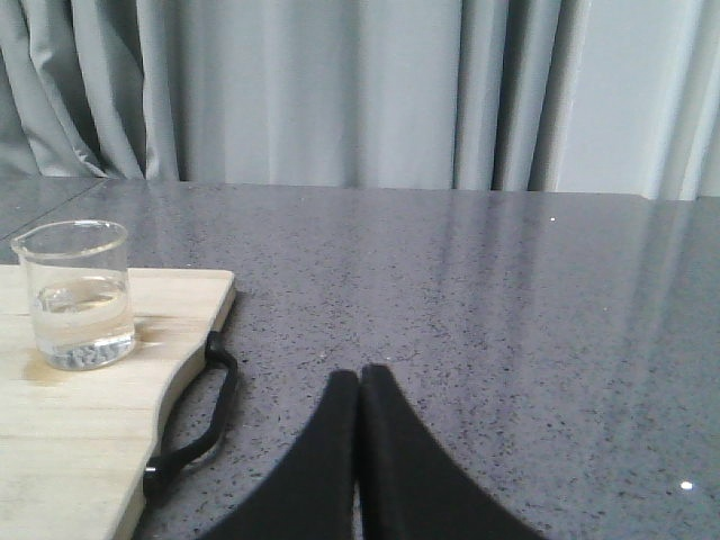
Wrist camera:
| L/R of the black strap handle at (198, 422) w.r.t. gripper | left |
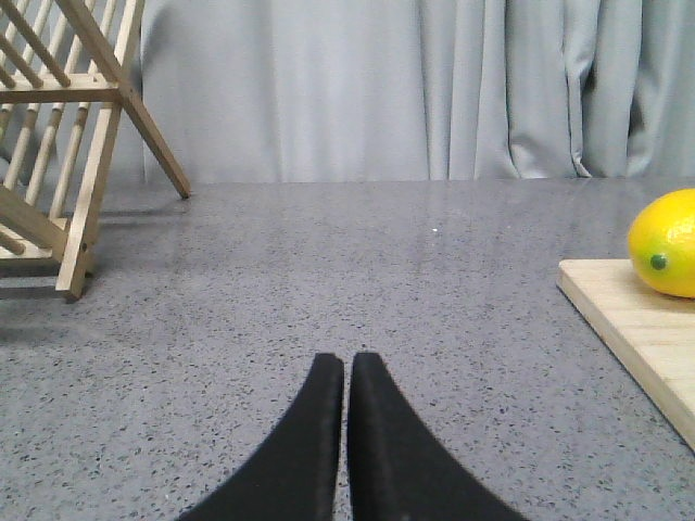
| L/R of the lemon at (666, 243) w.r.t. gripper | right |
